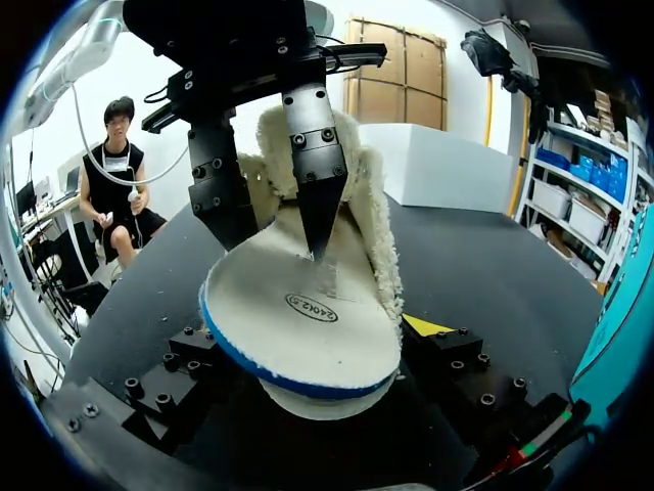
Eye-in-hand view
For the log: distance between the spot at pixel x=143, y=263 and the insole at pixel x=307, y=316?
About 0.218 m.
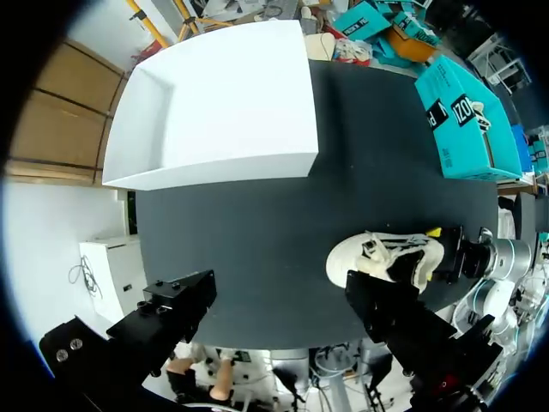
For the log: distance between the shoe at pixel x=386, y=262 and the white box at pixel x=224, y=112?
About 0.418 m.
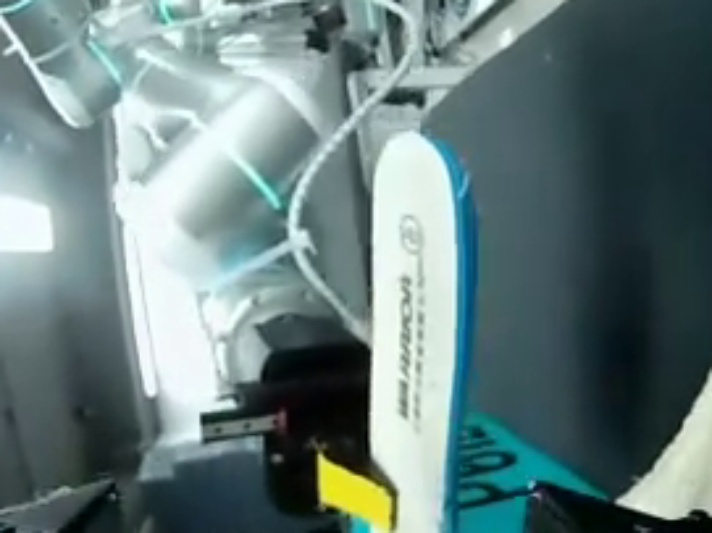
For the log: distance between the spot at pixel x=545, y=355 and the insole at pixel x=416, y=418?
About 0.332 m.
